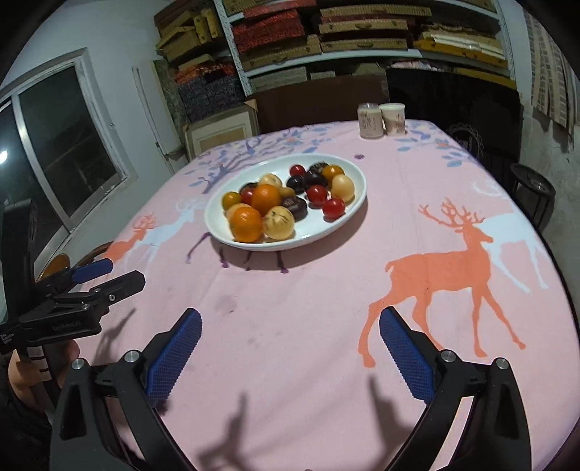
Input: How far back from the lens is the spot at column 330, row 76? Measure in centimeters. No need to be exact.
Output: 111 cm.
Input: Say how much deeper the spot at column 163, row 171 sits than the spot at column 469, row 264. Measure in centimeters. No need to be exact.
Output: 124 cm.
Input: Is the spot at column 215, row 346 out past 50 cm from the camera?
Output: No.
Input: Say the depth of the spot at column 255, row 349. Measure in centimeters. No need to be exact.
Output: 20 cm.
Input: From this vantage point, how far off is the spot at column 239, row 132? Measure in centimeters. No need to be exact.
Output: 138 cm.
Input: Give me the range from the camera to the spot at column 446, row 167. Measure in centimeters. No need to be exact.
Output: 34 cm.
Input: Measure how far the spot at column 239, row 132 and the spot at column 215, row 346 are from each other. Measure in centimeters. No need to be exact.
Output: 151 cm.
